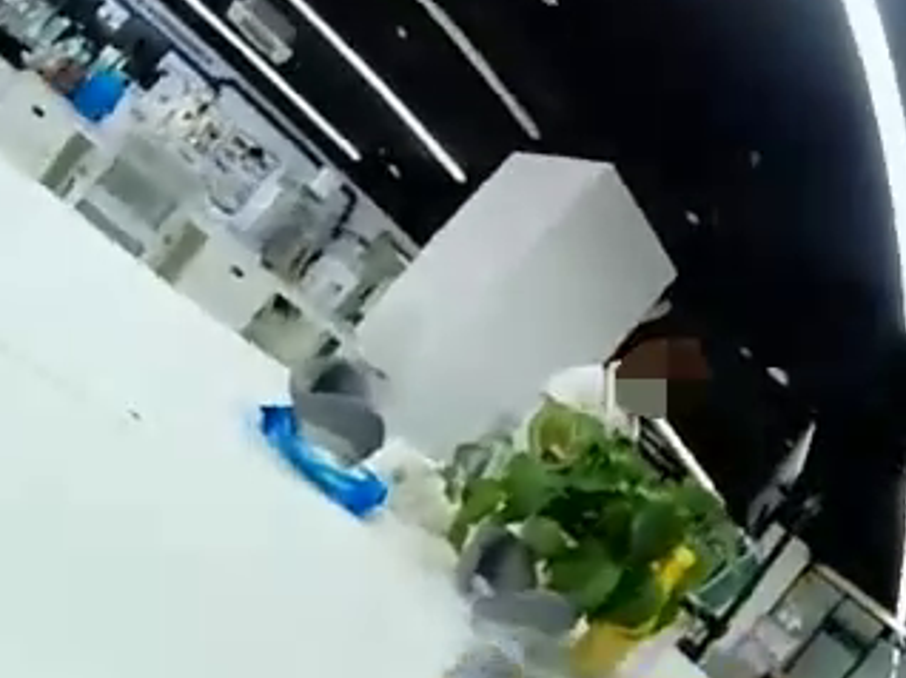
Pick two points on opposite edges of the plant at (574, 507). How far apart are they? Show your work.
Real size ≈ 36.4 cm
Edges: (464, 448), (704, 578)
Size in the image = sqrt((704 - 464)^2 + (578 - 448)^2) = 273 px
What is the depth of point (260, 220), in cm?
326.7
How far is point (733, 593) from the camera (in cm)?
186.5
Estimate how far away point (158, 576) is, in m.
0.280
